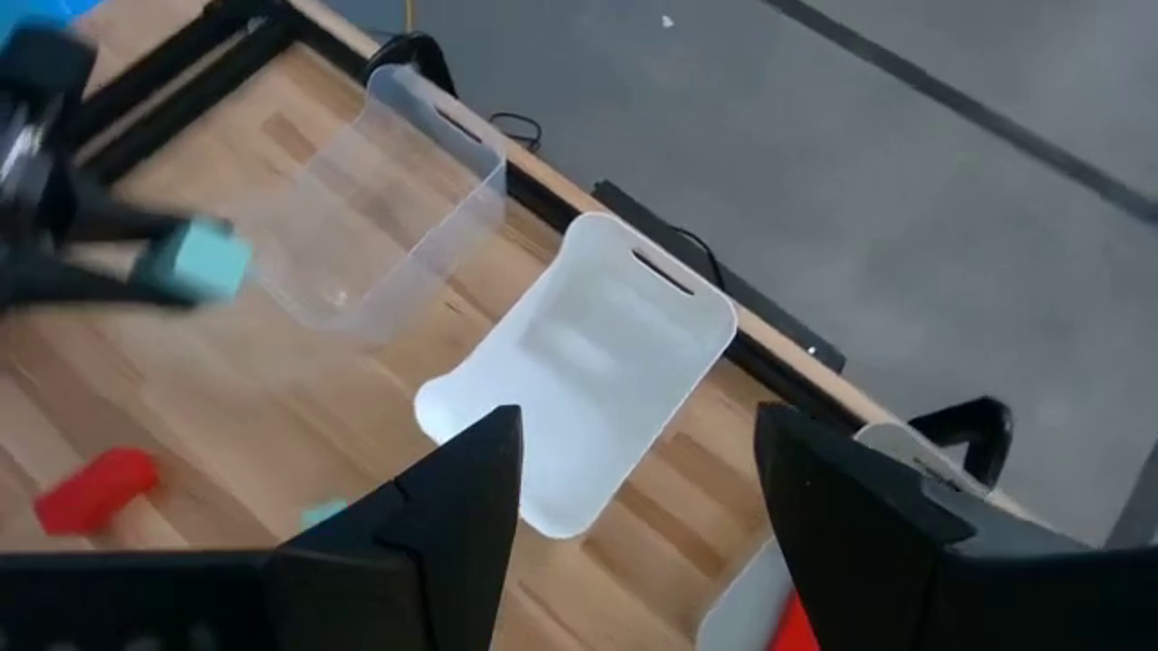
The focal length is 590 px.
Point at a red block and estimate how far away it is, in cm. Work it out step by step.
Location: (78, 507)
Edge pixels: (82, 470), (113, 516)
Size in the image = sqrt((113 - 82)^2 + (516 - 470)^2) = 55 px
Physical size ≈ 4.0 cm
Depth = focal length * physical size / size in the image = 590 * 4.0 / 55 = 42.9 cm
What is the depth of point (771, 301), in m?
1.357
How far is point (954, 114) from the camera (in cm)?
161.5
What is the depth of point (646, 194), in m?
1.518
